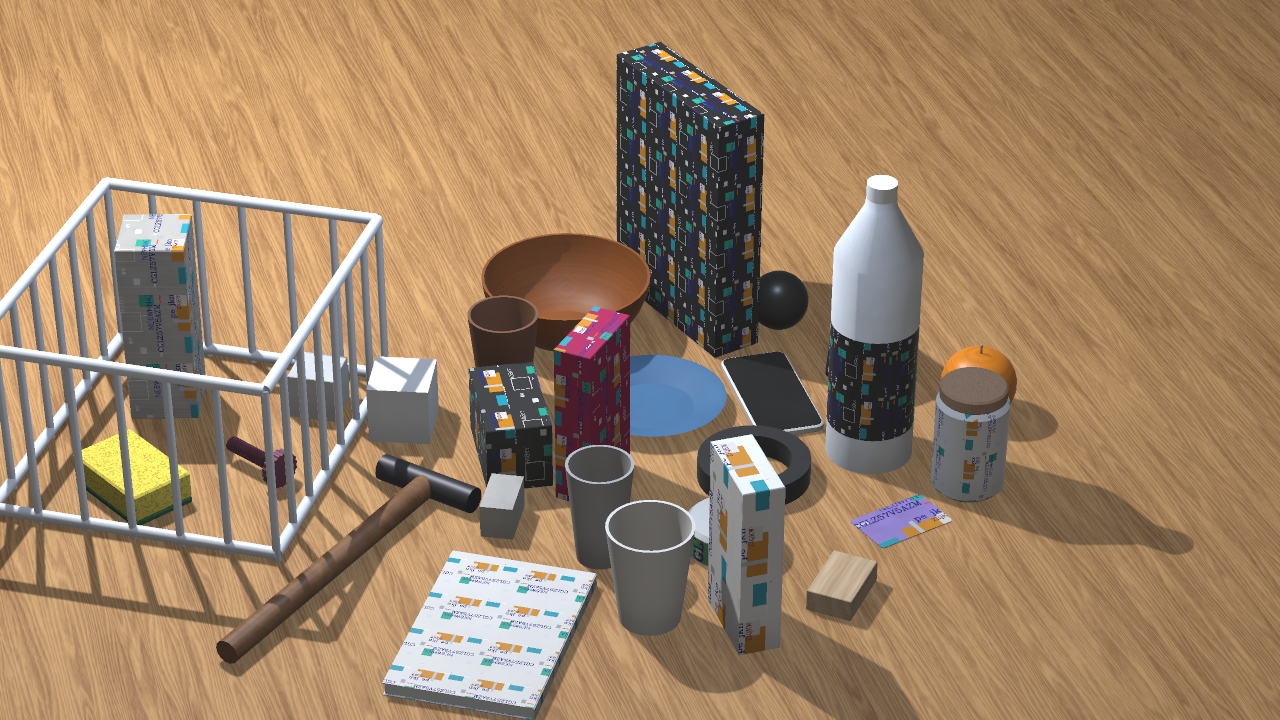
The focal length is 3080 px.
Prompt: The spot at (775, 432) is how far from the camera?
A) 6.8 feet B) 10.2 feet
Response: B

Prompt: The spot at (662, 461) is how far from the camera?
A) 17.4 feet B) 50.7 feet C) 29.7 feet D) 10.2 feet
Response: D

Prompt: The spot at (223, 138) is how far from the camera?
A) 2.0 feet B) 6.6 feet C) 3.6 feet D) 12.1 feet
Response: D

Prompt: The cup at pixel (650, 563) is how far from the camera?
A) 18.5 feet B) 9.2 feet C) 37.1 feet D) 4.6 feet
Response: B

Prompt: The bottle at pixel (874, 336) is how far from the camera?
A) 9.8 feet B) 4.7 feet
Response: A

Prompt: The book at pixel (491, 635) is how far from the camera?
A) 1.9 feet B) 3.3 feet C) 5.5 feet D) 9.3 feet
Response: D

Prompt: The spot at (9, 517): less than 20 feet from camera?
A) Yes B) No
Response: A

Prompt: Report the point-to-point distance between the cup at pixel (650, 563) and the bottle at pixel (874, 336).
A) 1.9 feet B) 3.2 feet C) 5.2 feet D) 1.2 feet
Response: D

